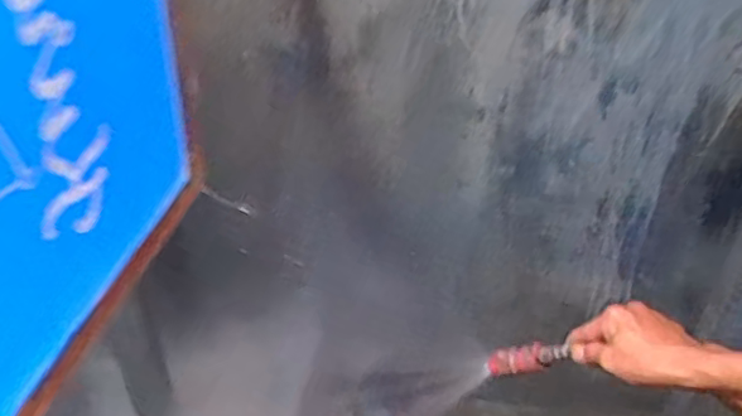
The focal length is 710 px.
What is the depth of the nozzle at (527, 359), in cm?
75.8
